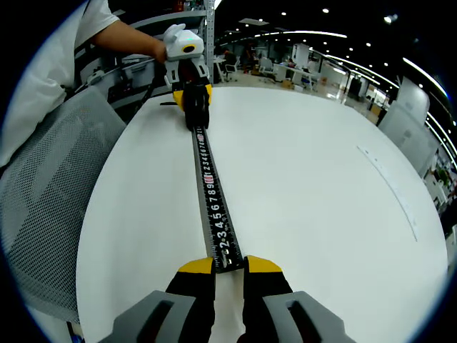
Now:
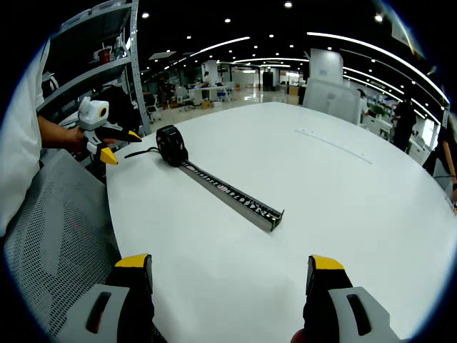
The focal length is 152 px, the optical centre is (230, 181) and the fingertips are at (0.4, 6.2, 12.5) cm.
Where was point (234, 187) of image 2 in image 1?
[221, 185]
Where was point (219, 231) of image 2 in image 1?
[166, 228]
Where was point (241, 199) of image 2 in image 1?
[216, 205]
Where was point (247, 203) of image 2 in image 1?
[217, 216]
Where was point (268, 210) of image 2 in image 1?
[232, 244]
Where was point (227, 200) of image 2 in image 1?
[201, 196]
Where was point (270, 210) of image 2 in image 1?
[235, 246]
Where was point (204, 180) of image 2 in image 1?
[200, 158]
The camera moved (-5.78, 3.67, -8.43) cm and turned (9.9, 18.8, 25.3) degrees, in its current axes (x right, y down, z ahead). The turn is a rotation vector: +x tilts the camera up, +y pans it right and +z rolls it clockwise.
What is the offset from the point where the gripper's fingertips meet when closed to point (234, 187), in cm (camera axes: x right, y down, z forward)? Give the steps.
Match in image 1: (221, 185)
Lens distortion: small
Corrected for the turn = (221, 185) rotated by (-9.9, -18.8, -25.3) degrees = (178, 228)
Disparity in x = 178 - 234 = -56 px
Pixels from centre = 178 - 230 = -52 px
Depth = (focal length * move right - pixels from centre * move ahead) / disparity = (152 * (-5.78) - (-52) * (-8.43)) / (-56) = (-878.56 - 438.36) / (-56) = -1316.92 / (-56) = 23.5 cm
Right of the camera = (x - centre x) * depth / focal length = (234 - 230) * 23.5 / 152 = 0.6 cm
Down from the camera = (y - centre y) * depth / focal length = (187 - 181) * 23.5 / 152 = 0.9 cm
From the fingertips = (right, down, depth) - fingertips = (0.6, 0.9, 23.5) - (0.4, 6.2, 12.5) = (0.2, -5.3, 11.0) cm
Would closing now pinch that exact spot? no
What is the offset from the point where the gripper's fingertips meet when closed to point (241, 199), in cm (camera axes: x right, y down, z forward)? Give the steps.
Match in image 1: (216, 205)
Lens distortion: small
Corrected for the turn = (216, 205) rotated by (-9.9, -18.8, -25.3) degrees = (182, 251)
Disparity in x = 182 - 241 = -59 px
Pixels from centre = 182 - 230 = -48 px
Depth = (focal length * move right - pixels from centre * move ahead) / disparity = (152 * (-5.78) - (-48) * (-8.43)) / (-59) = (-878.56 - 404.64) / (-59) = -1283.2 / (-59) = 21.7 cm
Right of the camera = (x - centre x) * depth / focal length = (241 - 230) * 21.7 / 152 = 1.6 cm
Down from the camera = (y - centre y) * depth / focal length = (199 - 181) * 21.7 / 152 = 2.6 cm
From the fingertips = (right, down, depth) - fingertips = (1.6, 2.6, 21.7) - (0.4, 6.2, 12.5) = (1.2, -3.6, 9.2) cm
Would closing now pinch that exact spot? no
